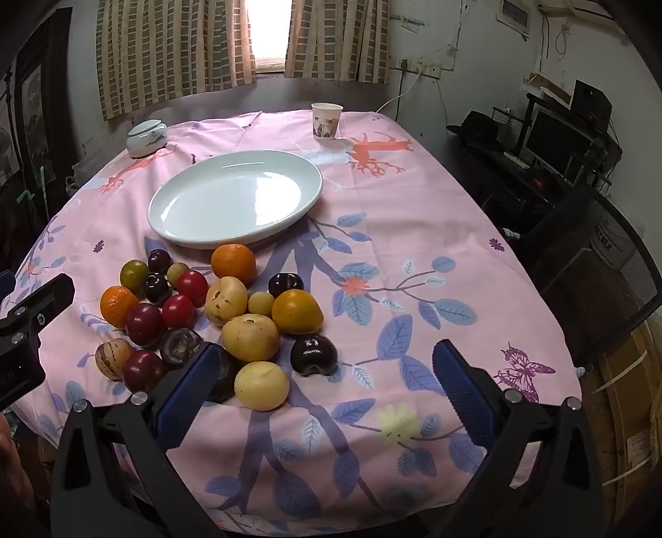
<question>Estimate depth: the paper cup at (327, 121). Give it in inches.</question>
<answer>19.8 in</answer>
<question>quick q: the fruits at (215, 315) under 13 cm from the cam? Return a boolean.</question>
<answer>false</answer>
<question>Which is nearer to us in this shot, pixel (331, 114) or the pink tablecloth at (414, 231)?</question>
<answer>the pink tablecloth at (414, 231)</answer>
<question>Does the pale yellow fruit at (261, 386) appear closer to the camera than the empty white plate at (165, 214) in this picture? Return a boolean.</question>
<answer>true</answer>
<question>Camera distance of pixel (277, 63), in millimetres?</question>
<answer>904 mm</answer>
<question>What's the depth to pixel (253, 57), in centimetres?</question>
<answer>84.6 cm</answer>
